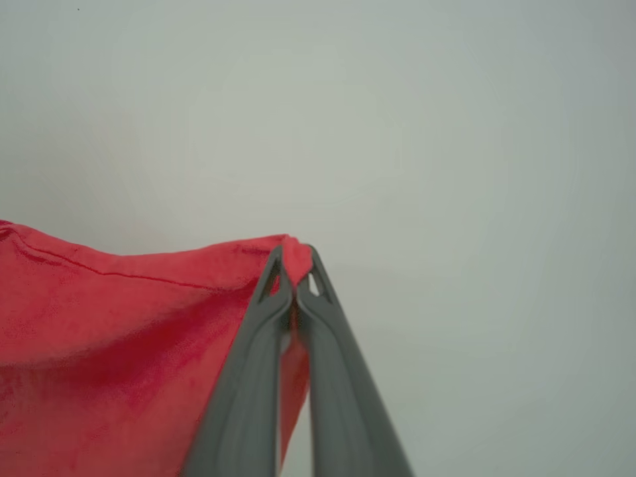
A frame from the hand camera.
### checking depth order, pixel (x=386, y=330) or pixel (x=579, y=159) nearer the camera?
Pixel (x=579, y=159).

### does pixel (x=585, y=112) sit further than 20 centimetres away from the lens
Yes.

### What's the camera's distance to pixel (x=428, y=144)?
37.4 centimetres.

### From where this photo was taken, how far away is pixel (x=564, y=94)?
34.5 centimetres.

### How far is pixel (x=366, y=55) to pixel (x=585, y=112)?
23.6 centimetres.

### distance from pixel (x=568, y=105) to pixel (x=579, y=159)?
5.8 centimetres.

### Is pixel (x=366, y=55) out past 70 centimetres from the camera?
No.

